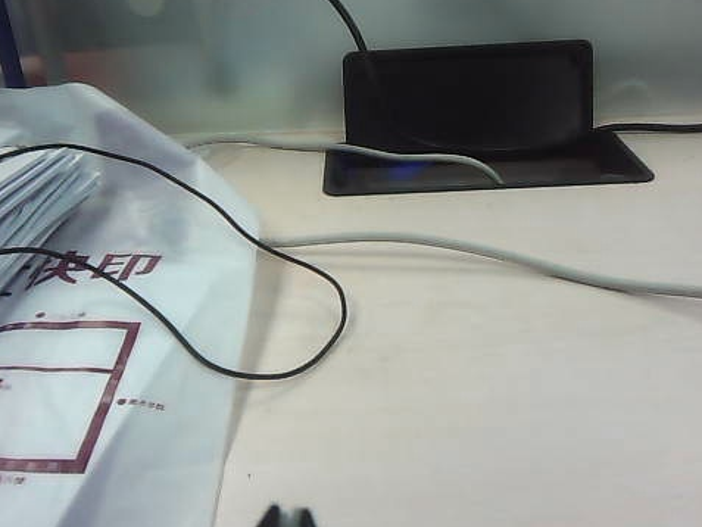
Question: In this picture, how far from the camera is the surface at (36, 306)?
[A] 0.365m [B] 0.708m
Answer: A

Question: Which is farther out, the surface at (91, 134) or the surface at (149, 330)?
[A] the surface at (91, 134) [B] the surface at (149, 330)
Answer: A

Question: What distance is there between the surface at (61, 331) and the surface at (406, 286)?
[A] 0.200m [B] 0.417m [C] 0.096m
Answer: A

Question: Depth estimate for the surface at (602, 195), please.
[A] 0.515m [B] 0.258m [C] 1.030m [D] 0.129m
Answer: A

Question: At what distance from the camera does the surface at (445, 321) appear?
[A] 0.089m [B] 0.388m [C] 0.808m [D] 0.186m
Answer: B

